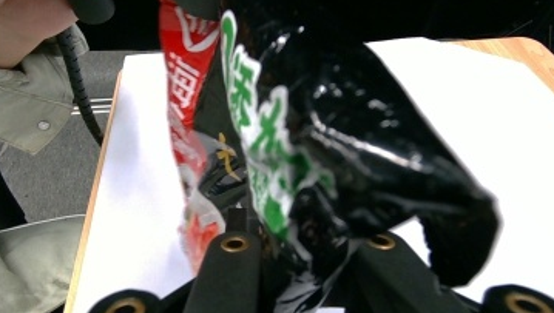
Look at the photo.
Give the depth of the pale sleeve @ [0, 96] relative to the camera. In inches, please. 9.5 inches
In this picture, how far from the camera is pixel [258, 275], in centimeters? 6.6 centimeters
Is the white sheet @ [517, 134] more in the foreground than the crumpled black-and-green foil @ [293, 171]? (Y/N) N
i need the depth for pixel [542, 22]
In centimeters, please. 125.1 centimeters
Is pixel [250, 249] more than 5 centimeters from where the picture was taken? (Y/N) Y
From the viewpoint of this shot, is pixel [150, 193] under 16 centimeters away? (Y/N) N
